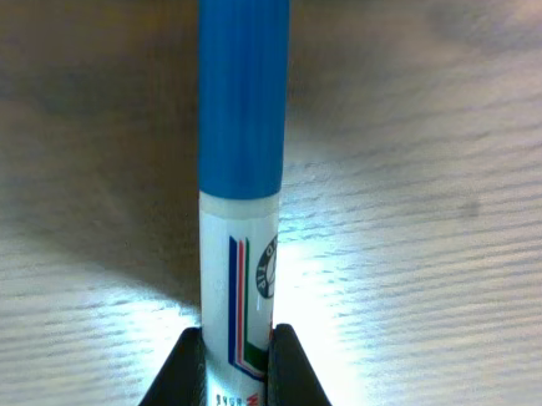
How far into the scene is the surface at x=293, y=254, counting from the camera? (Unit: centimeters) 9.9 centimeters
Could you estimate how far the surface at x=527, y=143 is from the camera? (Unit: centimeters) 9.9 centimeters
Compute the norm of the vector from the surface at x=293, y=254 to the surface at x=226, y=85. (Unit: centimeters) 5.0 centimeters
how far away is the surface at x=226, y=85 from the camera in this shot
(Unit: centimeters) 6.2 centimeters
